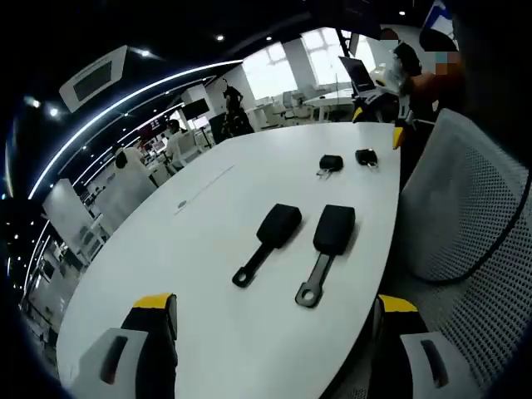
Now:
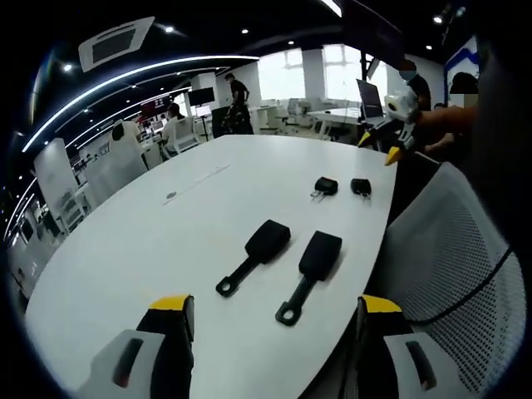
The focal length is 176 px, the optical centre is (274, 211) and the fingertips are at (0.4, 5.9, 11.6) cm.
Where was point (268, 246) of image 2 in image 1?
[280, 229]
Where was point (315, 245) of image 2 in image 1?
[327, 219]
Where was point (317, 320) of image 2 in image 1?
[339, 299]
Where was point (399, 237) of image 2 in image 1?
[414, 198]
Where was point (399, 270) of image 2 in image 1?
[420, 231]
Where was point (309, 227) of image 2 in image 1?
[320, 204]
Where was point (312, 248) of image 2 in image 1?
[324, 223]
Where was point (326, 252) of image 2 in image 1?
[340, 224]
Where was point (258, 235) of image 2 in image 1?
[268, 221]
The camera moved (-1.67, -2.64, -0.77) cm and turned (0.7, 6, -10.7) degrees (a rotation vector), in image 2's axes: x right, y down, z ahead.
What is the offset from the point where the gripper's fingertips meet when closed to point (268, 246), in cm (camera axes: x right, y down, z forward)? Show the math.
In image 1: (280, 229)
Lens distortion: small
With the camera's turn undone = (280, 229) rotated by (-0.7, -6, 10.7) degrees = (258, 230)
Disparity in y = 230 - 246 = -16 px
Pixels from centre = 230 - 211 = 19 px
Depth = (focal length * move down - pixels from centre * move ahead) / disparity = (176 * (-2.64) - 19 * (-0.77)) / (-16) = (-464.64 - (-14.63)) / (-16) = -450.01 / (-16) = 28.1 cm
Right of the camera ~ -0.8 cm
Down from the camera ~ 5.7 cm
From the fingertips = (right, down, depth) - fingertips = (-0.8, 5.7, 28.1) - (0.4, 5.9, 11.6) = (-1.2, -0.2, 16.5) cm
If I closed now, would that point be between the fingertips? no
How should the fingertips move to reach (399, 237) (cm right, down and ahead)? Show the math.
In image 1: (414, 198)
Lens distortion: too large to triangulate
Estimated depth ~ 26.1 cm
Right of the camera ~ 23.0 cm
Down from the camera ~ 4.7 cm
From the fingertips = (right, down, depth) - fingertips = (23.0, 4.7, 26.1) - (0.4, 5.9, 11.6) = (22.6, -1.2, 14.5) cm
If I closed now, would that point be between the fingertips? no
